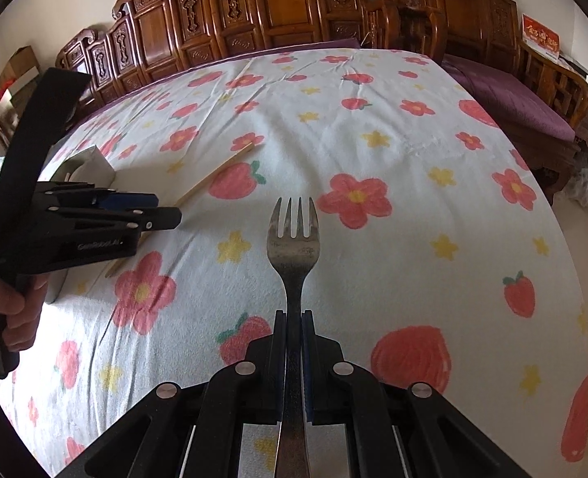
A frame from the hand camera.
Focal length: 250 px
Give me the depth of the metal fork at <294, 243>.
Around 12.6 cm
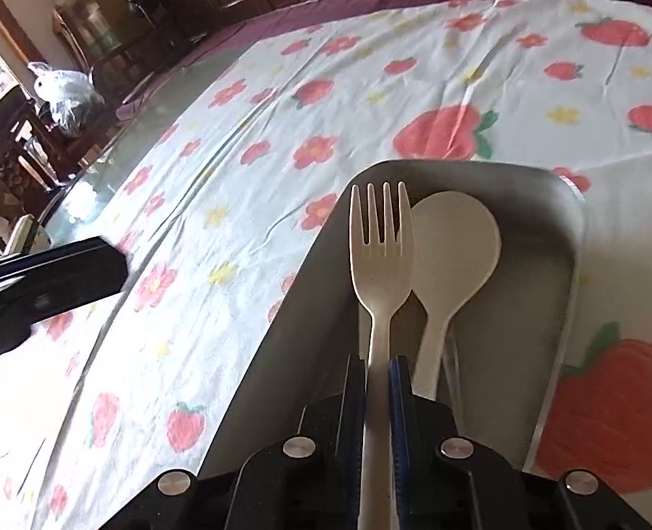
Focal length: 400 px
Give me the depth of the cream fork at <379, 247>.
Around 15.4 cm
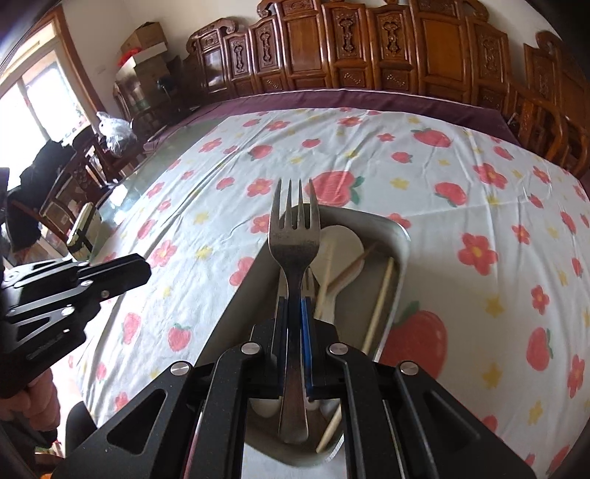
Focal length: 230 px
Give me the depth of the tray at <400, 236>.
Around 18.3 cm
